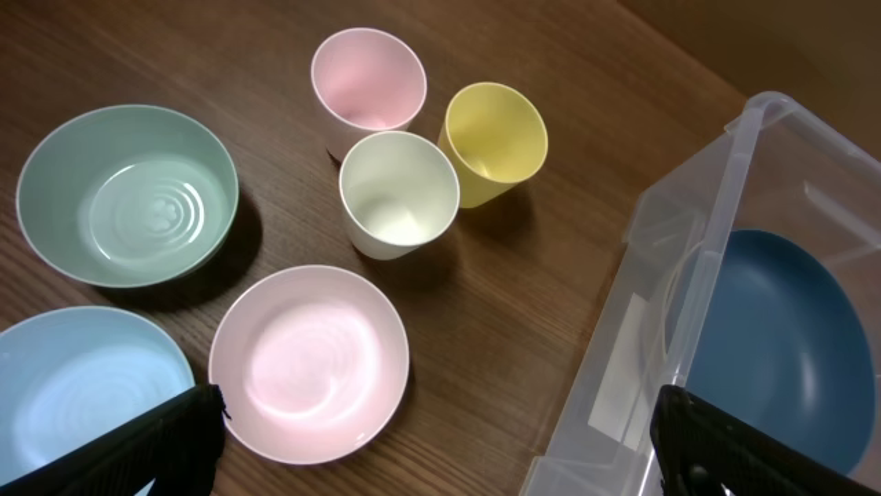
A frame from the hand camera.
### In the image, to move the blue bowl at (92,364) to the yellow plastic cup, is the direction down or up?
up

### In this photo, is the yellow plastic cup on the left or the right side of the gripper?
right

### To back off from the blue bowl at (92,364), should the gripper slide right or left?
right

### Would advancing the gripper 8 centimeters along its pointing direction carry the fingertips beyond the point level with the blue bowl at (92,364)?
no

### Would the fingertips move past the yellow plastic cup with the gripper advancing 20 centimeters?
no

